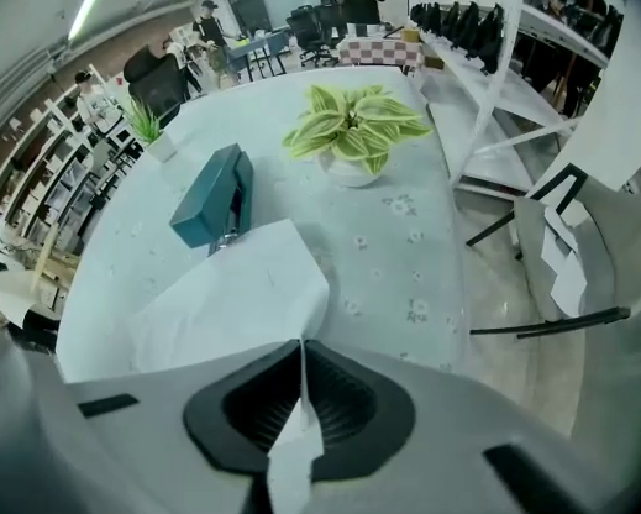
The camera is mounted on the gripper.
Input: Please estimate how far the stapler at column 211, row 197 lies from the paper at column 222, row 310.
a. 174 mm
b. 91 mm
Output: b
Input: Judging by depth only, is the surface at column 274, row 281 nearer to the viewer than the stapler at column 211, row 197?
a. Yes
b. No
Output: b
Input: Which sits in front relative to the camera, the paper at column 222, row 310 or the surface at column 400, row 164?
a. the paper at column 222, row 310
b. the surface at column 400, row 164
Output: a
Input: Need depth of the surface at column 256, row 347 from the camera.
a. 129 mm
b. 61 mm
Output: a
Input: Could you work out the distance between the surface at column 369, row 311 and the surface at column 199, row 216?
a. 767 mm
b. 426 mm
c. 237 mm
d. 132 mm
Output: d
